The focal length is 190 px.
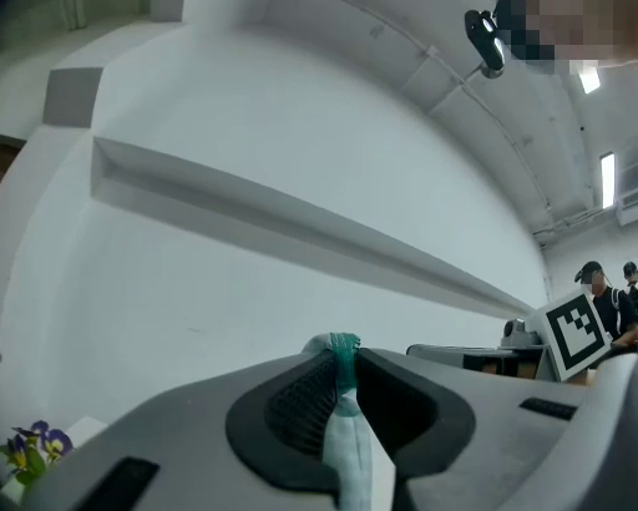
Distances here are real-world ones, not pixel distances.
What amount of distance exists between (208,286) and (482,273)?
1.360 m

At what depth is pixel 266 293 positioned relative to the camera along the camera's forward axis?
0.610 meters

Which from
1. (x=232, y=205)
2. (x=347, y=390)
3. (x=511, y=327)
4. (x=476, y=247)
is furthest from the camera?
(x=476, y=247)

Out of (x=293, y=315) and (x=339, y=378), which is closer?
(x=339, y=378)

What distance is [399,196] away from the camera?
766mm

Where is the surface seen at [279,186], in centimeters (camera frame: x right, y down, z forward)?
(-12.3, -21.2, 56.2)

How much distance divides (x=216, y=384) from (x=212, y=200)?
0.710 meters

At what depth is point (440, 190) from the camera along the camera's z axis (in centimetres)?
95.3

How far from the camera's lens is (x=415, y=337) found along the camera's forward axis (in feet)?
2.466

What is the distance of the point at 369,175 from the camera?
735 millimetres

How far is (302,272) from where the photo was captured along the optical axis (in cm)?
67.5

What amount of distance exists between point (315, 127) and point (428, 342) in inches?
43.64

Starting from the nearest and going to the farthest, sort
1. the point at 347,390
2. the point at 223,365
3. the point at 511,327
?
1. the point at 347,390
2. the point at 511,327
3. the point at 223,365

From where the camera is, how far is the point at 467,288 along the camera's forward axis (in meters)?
1.008

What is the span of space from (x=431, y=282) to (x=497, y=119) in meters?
1.865

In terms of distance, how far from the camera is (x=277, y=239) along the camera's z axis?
681mm

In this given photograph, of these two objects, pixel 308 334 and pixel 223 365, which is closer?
pixel 223 365

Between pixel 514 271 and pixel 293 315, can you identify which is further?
pixel 514 271

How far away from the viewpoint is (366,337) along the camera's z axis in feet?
2.221

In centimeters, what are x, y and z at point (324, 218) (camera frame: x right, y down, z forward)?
(1.8, -12.9, 65.1)

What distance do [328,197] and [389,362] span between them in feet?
1.932

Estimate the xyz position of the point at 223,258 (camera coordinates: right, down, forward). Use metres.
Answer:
(-0.313, 0.010, 0.596)

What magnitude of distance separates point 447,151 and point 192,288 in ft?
6.318
